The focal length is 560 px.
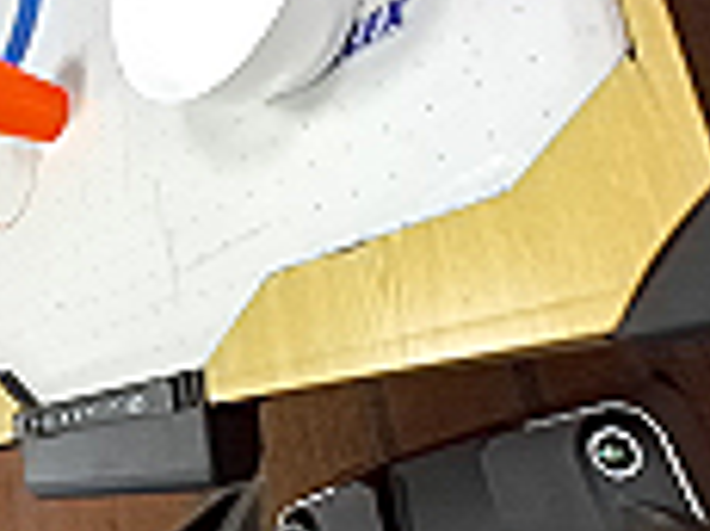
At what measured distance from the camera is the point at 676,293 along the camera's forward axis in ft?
0.63

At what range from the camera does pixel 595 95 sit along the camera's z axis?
0.702 feet

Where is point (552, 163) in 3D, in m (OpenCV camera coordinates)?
(0.079, -0.041, 0.222)

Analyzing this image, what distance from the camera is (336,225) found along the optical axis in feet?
0.99

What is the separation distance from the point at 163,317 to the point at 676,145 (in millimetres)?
320

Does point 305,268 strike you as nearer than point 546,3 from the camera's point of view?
No

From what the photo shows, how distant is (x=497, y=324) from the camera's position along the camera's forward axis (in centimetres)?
22.9

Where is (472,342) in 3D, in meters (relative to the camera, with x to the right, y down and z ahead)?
(0.050, 0.033, 0.236)

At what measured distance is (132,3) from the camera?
1.136ft

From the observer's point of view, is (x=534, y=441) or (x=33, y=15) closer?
(x=33, y=15)

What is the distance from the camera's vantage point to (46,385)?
48.0 centimetres

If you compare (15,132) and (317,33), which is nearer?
(317,33)

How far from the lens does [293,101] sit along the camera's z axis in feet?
1.09

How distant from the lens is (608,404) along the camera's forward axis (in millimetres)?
664

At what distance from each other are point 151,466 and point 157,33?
275 millimetres

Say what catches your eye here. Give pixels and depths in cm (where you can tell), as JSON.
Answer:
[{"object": "white bowl", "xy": [231, 33]}, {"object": "orange cup", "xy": [3, 95], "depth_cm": 46.6}]

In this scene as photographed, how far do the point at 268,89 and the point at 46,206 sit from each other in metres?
0.33
